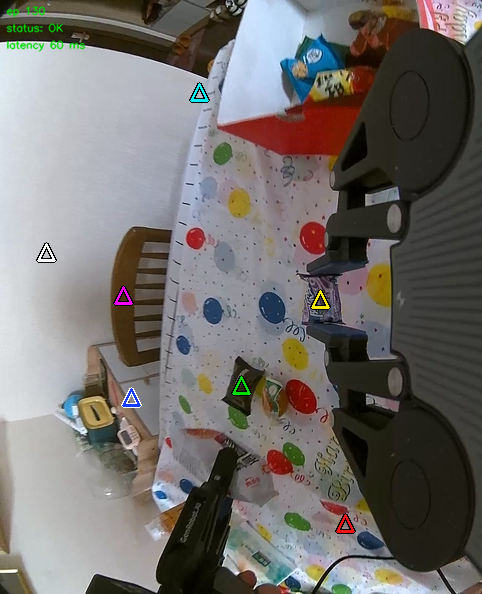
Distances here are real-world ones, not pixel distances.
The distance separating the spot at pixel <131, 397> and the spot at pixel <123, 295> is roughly 34.9 centimeters.
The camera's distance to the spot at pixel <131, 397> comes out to 84.3 centimeters.
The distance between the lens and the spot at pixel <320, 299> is 13.6 centimeters.
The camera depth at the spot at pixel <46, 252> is 83.6 centimeters.
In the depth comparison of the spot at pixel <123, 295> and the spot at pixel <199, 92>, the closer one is the spot at pixel <123, 295>.
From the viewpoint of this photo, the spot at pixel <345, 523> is 28.2 centimeters away.
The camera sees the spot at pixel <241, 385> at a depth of 37.6 centimeters.
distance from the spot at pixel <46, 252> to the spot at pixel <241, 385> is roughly 93.0 centimeters
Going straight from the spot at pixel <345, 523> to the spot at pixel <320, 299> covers 36.6 centimeters.
